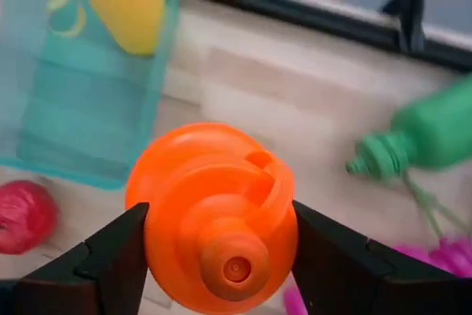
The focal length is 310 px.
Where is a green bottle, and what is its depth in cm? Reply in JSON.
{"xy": [435, 127], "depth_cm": 27.3}
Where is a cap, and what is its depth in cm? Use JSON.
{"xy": [160, 213], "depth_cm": 8.9}
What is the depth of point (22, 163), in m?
0.36
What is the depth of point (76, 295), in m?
0.05
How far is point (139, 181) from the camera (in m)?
0.12
